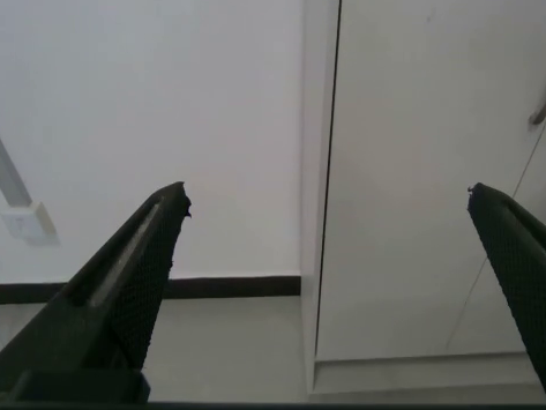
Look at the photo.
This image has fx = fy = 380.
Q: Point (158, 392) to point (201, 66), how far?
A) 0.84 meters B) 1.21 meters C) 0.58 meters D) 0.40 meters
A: C
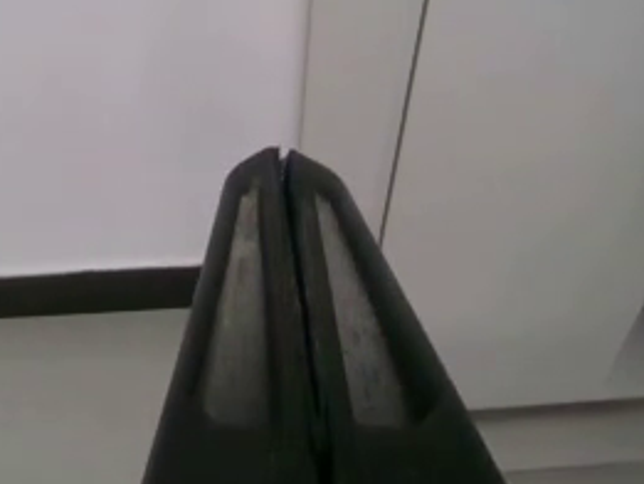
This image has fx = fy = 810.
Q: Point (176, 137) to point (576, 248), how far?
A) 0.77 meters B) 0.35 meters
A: B
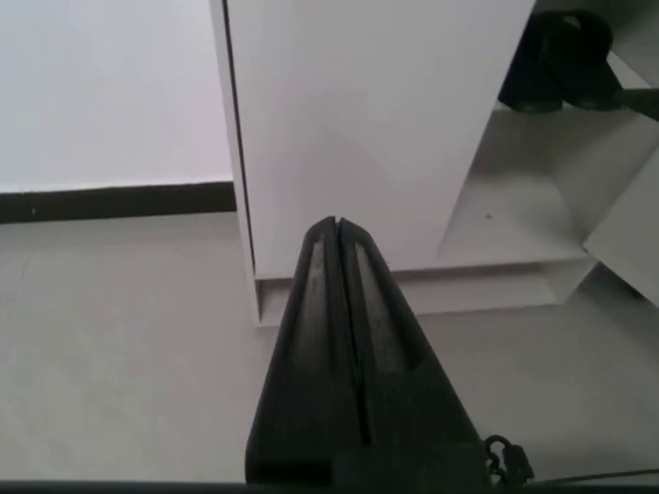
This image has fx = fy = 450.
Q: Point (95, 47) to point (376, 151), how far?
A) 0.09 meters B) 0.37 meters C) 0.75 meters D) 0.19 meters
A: B
